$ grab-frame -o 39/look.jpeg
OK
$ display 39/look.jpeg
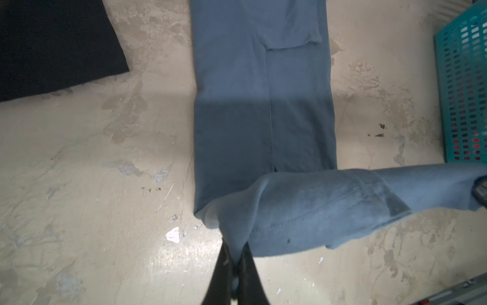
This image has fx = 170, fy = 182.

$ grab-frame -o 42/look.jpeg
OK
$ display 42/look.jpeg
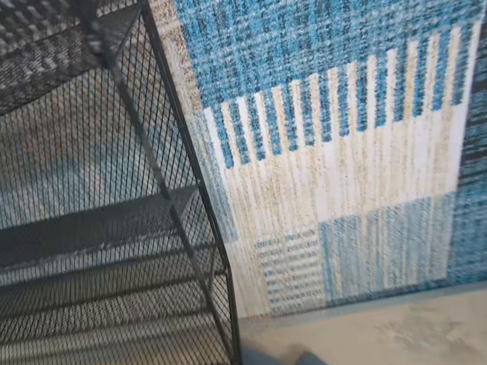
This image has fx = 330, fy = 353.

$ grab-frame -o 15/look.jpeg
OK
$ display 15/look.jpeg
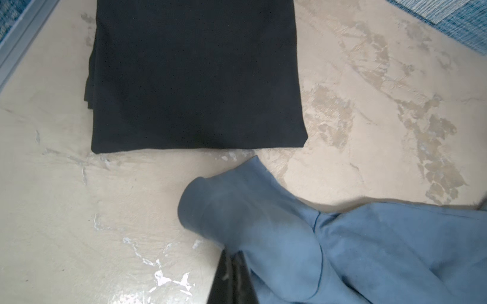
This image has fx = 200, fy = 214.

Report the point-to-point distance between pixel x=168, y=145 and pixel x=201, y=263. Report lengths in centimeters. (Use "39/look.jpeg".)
Close to 14.6cm.

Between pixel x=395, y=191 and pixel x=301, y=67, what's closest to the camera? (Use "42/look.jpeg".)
Pixel x=301, y=67, by the look of it.

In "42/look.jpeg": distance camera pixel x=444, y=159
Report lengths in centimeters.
Approximately 34.3cm.

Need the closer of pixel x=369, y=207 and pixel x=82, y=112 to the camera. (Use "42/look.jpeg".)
Pixel x=82, y=112 is in front.

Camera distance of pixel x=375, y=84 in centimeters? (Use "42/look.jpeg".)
30.1cm from the camera.

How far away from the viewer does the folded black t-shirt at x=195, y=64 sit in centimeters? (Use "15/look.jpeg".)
Somewhere near 23.6cm.

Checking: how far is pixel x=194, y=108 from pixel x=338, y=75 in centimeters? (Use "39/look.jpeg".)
They're about 25.5cm apart.

